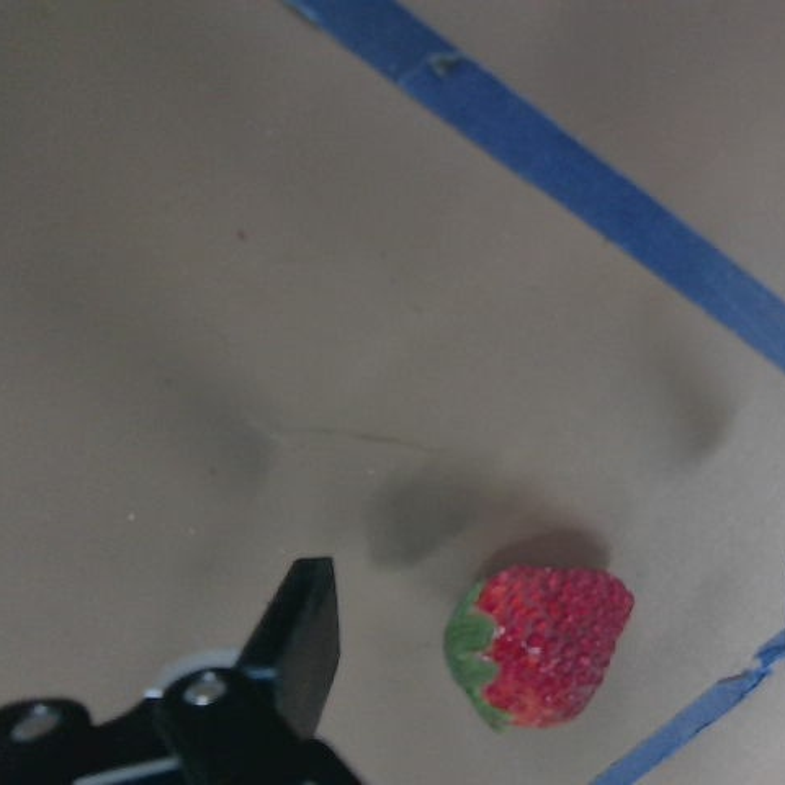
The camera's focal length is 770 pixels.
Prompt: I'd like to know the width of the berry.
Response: Something like 34 mm.

